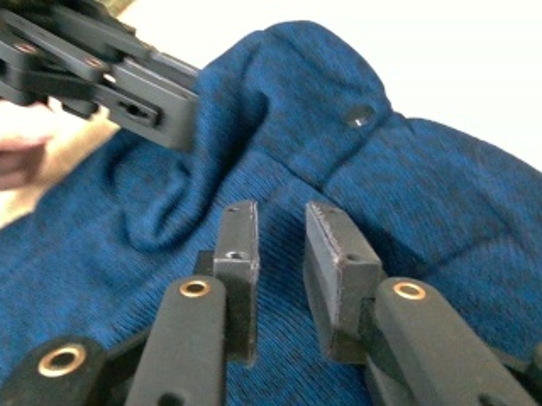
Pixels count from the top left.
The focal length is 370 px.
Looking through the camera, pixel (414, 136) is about 4.6 in away.
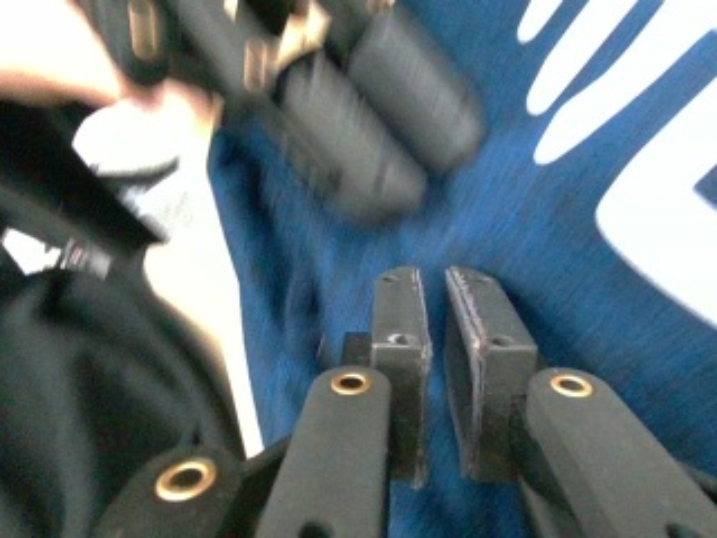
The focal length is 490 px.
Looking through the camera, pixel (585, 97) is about 4.7 in away.
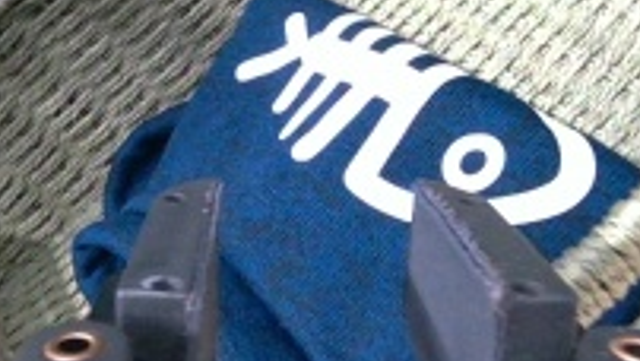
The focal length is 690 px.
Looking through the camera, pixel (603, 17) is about 11.6 in away.
